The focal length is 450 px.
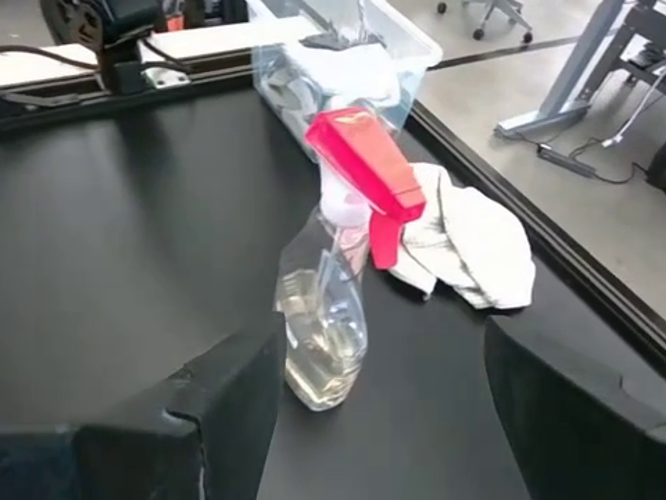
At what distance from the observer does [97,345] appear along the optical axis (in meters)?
0.416

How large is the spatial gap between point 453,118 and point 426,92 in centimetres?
25.2

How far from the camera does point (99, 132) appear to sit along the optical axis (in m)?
0.594

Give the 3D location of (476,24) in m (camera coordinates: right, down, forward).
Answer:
(1.032, -1.617, 3.181)

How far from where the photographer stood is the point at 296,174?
60.3 cm

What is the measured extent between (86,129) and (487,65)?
9.003 feet

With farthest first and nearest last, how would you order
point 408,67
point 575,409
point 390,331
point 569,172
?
point 569,172 → point 408,67 → point 390,331 → point 575,409

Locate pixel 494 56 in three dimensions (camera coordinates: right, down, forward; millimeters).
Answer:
(1062, -1269, 2907)

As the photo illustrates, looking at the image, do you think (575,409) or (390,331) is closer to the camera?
(575,409)

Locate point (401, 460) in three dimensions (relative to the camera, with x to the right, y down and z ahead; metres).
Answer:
(0.061, 0.185, 0.391)

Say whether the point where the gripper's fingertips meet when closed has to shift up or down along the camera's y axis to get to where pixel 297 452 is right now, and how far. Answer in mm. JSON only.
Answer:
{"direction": "down", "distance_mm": 153}

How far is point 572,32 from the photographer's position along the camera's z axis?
3354 mm

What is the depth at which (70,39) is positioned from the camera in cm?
59.9

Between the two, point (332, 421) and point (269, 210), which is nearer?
point (332, 421)

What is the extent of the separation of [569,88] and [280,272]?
2.465m

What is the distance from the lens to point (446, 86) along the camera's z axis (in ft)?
8.365

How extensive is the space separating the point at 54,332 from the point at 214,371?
421 mm

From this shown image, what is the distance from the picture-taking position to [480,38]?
304.5 cm

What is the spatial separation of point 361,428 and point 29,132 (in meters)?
0.538

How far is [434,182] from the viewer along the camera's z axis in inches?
21.47

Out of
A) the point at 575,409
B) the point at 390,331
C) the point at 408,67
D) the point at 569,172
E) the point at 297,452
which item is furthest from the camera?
the point at 569,172

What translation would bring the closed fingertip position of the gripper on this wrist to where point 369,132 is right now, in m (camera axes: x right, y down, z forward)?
(0.005, -0.079, 0.120)

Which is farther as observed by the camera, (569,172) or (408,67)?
(569,172)

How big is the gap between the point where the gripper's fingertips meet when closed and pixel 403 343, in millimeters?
370

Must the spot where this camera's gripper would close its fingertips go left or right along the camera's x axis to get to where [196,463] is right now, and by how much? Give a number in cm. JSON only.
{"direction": "left", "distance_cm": 3.1}

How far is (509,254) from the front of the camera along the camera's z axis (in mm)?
522

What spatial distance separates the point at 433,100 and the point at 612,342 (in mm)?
2138
